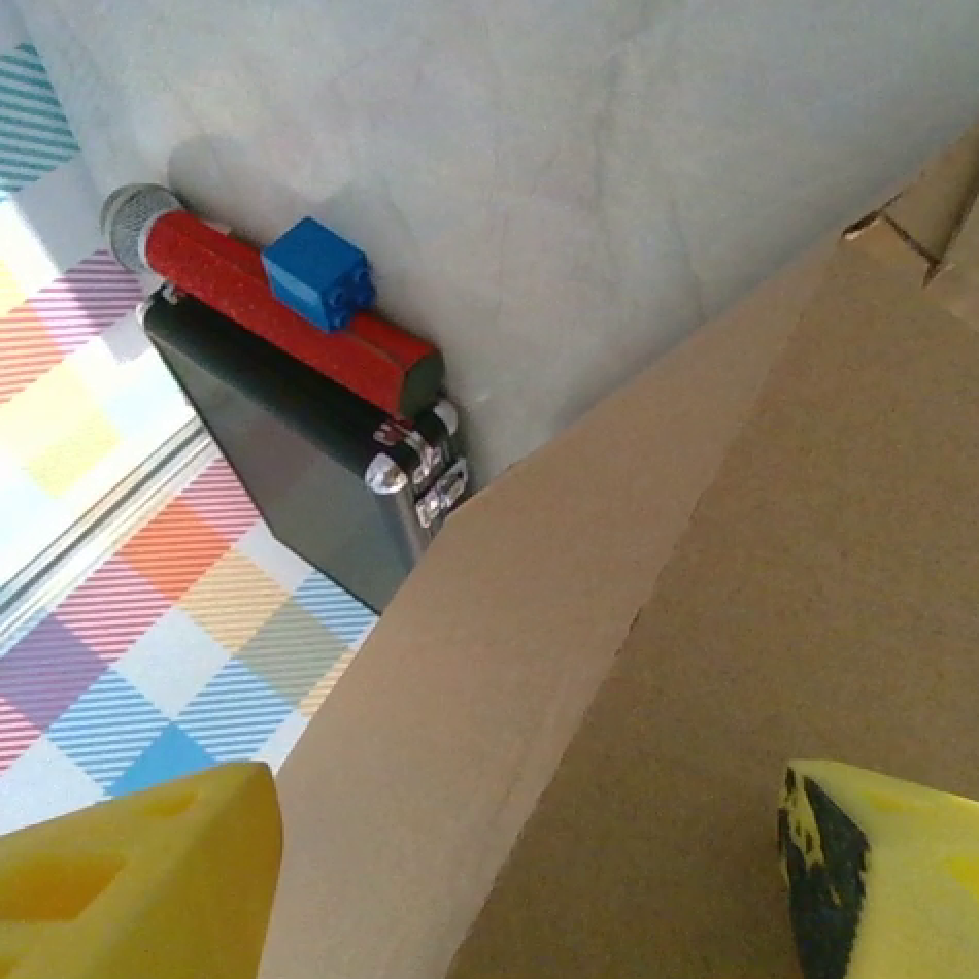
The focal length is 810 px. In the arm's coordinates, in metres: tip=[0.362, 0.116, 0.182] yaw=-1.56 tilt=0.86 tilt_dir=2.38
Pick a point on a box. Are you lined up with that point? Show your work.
Box: at (808, 545)
Going straight down, the gripper lands at: (664, 622)
Error right in the picture ≈ 0.009 m
Error up in the picture ≈ -0.007 m (measured in the arm's xy plane; from this camera angle, the point appears above the landing spot)
Picture right, in the arm's axes = (cos(yaw), sin(yaw)) = (cos(-1.56), sin(-1.56)) = (0.011, -1.000)
Picture up, in the arm's axes = (-sin(yaw), cos(yaw)) = (1.000, 0.011)
Move = error right × picture right + error up × picture up = 0.009 × (0.011, -1.000) + (-0.007) × (1.000, 0.011) = (-0.007, -0.009) m
Target = tip + move = (0.362, 0.116) + (-0.007, -0.009) = (0.355, 0.107) m
Distance to move = √((-0.007)² + (-0.009)²) = 0.011 m
Lined up (within 0.02 m)? 0.011 < 0.02, so yes
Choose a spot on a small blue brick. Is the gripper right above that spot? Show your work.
Small blue brick: at (320, 273)
Going straight down, the gripper lands at: (664, 622)
Error right in the picture ≈ -0.241 m
Error up in the picture ≈ -0.171 m (measured in the arm's xy plane; from this camera angle, the point appears above the landing spot)
Picture right, in the arm's axes = (cos(yaw), sin(yaw)) = (cos(-1.56), sin(-1.56)) = (0.011, -1.000)
Picture up, in the arm's axes = (-sin(yaw), cos(yaw)) = (1.000, 0.011)
Move = error right × picture right + error up × picture up = -0.241 × (0.011, -1.000) + (-0.171) × (1.000, 0.011) = (-0.174, 0.239) m
Target = tip + move = (0.362, 0.116) + (-0.174, 0.239) = (0.188, 0.355) m
Distance to move = √((-0.174)² + 0.239²) = 0.296 m
Lined up (within 0.02 m)? 0.296 ≥ 0.02, so no
